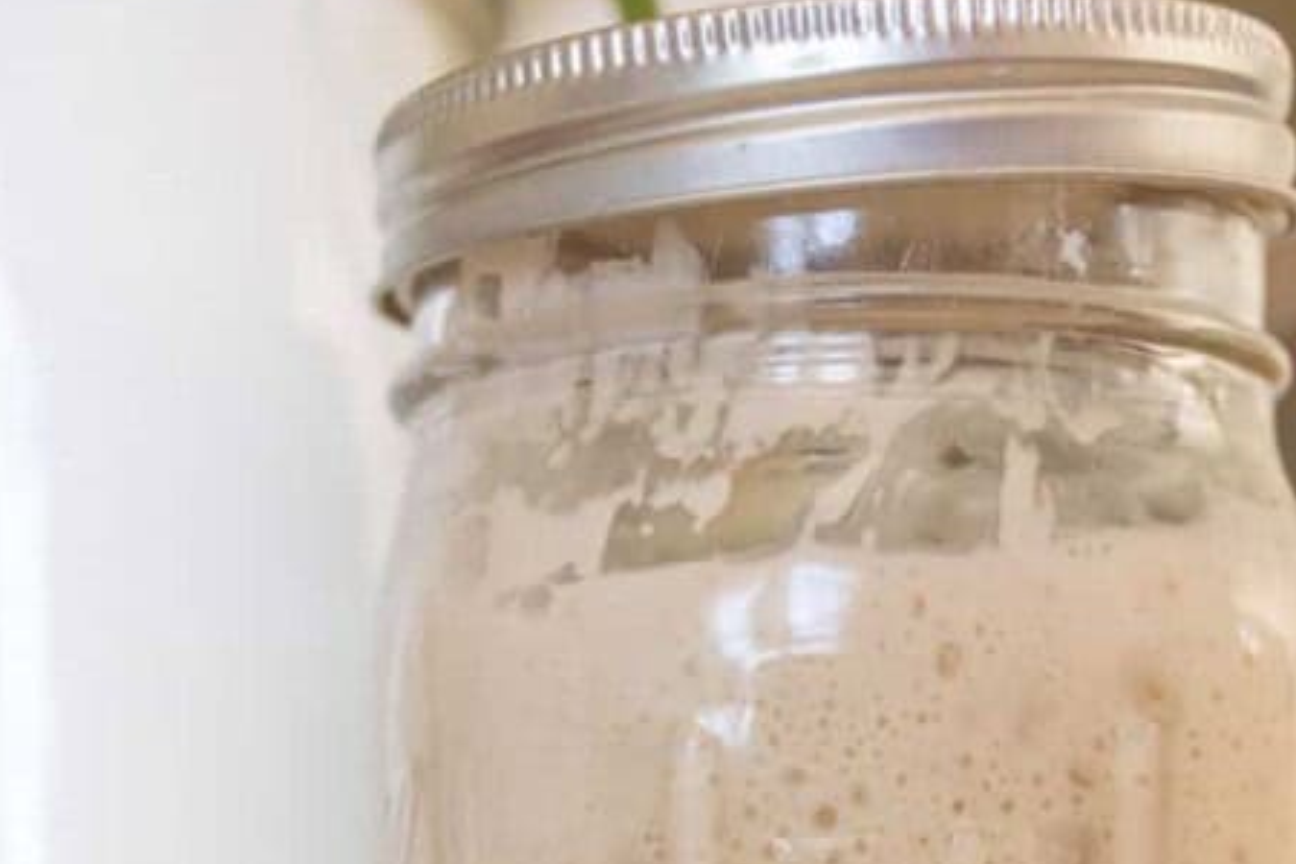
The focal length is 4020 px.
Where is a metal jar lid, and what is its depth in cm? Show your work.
Pixel: (830, 108)
Edges: (381, 151), (1288, 73)
Span in the image = √((1288 − 381)² + (151 − 73)²) = 910 px
Real span ≈ 8.6 cm
Depth = focal length × real span / span in the image = 4020 × 8.6 / 910 = 38.0 cm
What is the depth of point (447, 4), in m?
0.465
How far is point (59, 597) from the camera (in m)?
0.437
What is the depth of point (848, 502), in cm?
37.9
